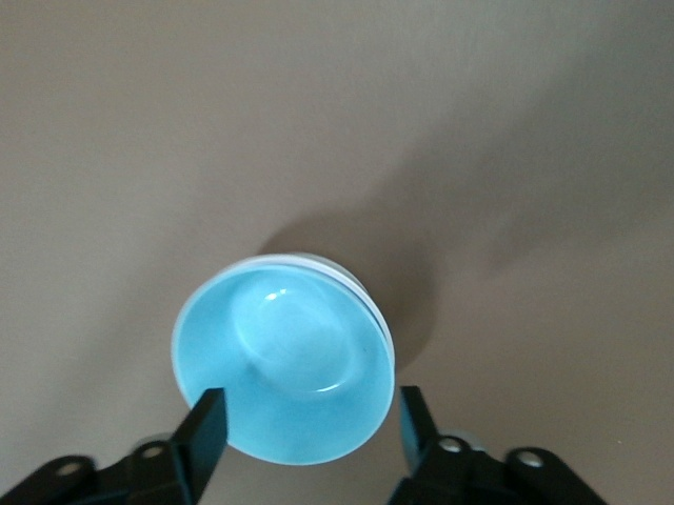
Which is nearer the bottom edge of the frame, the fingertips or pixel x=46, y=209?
the fingertips

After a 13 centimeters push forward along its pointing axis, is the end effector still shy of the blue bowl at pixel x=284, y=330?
no

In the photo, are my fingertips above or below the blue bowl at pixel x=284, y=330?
below

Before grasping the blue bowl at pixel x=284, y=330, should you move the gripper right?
no

